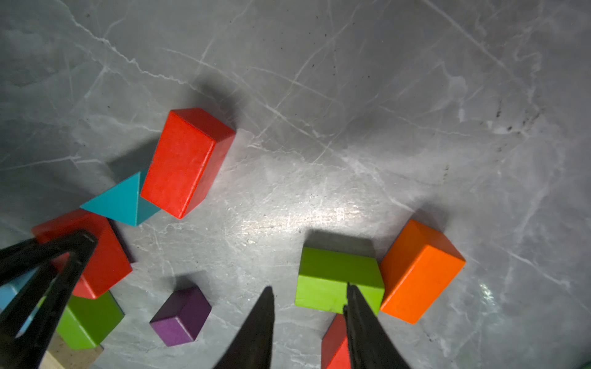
the orange bar located at (419, 271) fingertip range ... 9 centimetres
forward gripper travel left to the green bar located at (335, 268) ... 5 centimetres
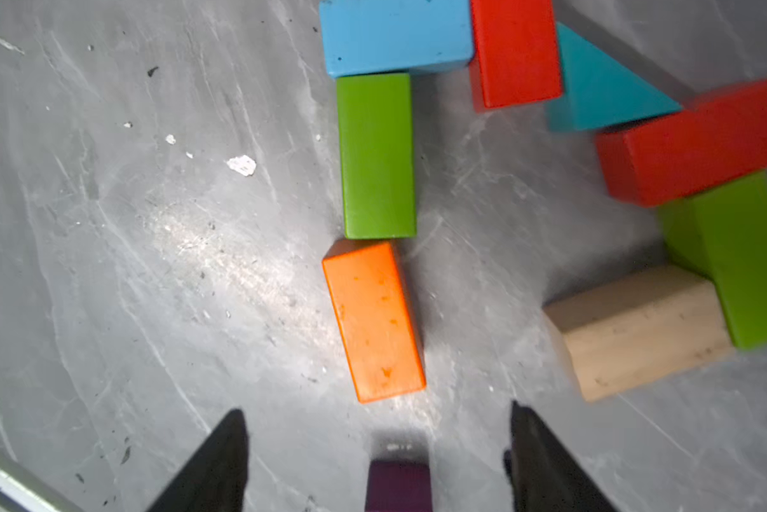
the teal triangle fingertip range ... 14 centimetres
forward gripper travel left to the heart ... 10 centimetres
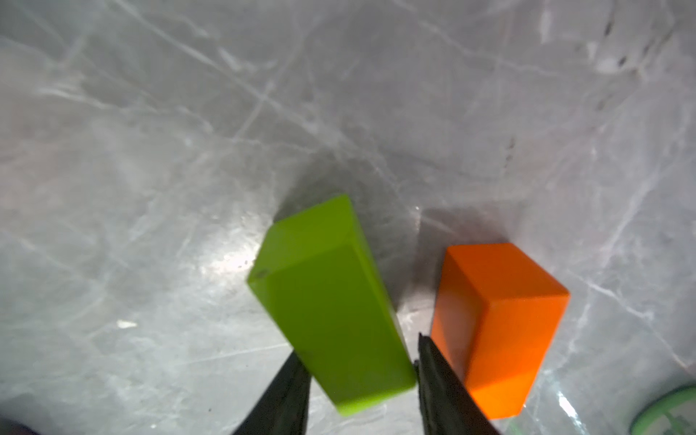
the orange block fingertip range ... 5 centimetres
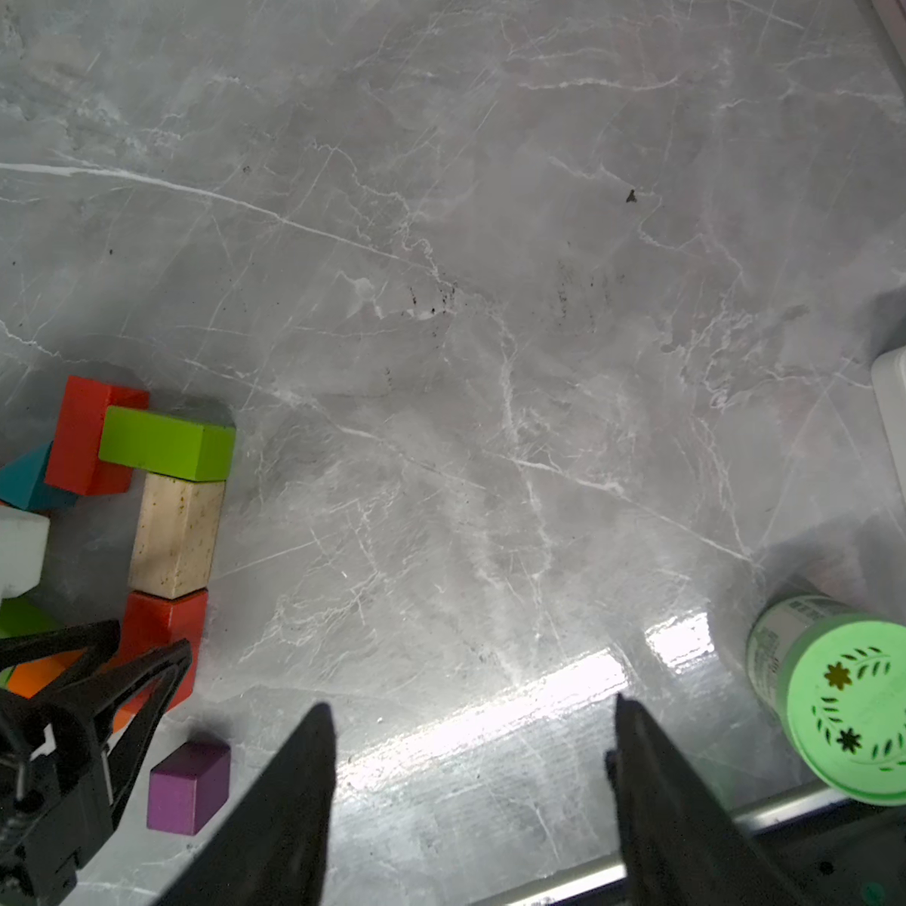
the purple cube fingertip range ... 26 centimetres
